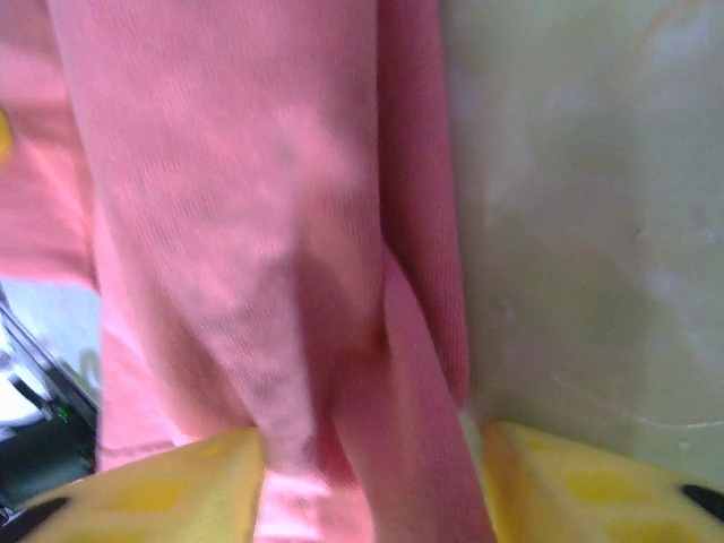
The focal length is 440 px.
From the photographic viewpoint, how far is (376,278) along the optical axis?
0.084 meters

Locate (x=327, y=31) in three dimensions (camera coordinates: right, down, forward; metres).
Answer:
(-0.006, -0.037, 0.067)

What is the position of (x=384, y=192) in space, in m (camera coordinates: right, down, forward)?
(0.004, -0.015, 0.085)

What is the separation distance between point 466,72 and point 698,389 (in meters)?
0.060

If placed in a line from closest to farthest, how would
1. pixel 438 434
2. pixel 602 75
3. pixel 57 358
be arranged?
pixel 602 75 < pixel 438 434 < pixel 57 358

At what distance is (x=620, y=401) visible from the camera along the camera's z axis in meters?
0.071

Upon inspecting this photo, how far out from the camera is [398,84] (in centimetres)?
7.5

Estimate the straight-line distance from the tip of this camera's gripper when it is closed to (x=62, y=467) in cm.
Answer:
35.9

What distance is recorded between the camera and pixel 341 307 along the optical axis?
0.289 feet

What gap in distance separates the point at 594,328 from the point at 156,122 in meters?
0.087

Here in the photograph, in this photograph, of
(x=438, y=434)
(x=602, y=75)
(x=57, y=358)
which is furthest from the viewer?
(x=57, y=358)

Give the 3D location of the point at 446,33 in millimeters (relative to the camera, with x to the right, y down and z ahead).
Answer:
(14, -40, 74)

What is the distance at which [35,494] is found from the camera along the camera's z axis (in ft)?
1.066

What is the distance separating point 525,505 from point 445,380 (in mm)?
24

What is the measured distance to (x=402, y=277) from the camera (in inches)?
3.37

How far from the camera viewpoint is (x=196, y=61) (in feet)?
0.255

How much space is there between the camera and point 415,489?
8.6 cm

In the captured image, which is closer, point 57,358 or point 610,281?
point 610,281

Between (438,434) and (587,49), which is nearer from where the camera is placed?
(587,49)

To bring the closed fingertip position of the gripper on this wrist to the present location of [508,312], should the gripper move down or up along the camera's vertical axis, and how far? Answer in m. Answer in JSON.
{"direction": "up", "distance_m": 0.029}

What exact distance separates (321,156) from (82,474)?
0.391 metres

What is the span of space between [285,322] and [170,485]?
3.5cm

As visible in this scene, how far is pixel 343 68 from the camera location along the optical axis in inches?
2.70

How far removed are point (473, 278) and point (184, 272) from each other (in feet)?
0.194

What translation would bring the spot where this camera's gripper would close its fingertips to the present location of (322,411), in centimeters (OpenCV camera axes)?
(-1.1, -0.5, 0.5)

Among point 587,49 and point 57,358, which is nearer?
point 587,49

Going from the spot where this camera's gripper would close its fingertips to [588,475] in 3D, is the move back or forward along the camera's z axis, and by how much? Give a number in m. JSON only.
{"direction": "back", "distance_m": 0.022}
